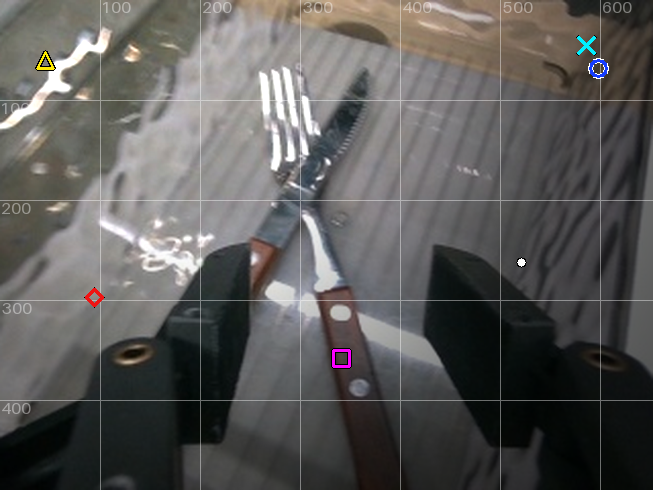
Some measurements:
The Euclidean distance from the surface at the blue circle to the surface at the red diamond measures 22.7cm.
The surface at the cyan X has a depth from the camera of 22.0cm.
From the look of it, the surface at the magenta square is 16.1cm from the camera.
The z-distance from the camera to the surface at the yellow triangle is 15.1cm.
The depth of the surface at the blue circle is 19.0cm.
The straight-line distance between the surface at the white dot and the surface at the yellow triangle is 19.6cm.
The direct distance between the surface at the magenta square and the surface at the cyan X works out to 19.0cm.
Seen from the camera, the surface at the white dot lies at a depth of 18.5cm.
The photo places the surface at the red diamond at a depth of 17.4cm.
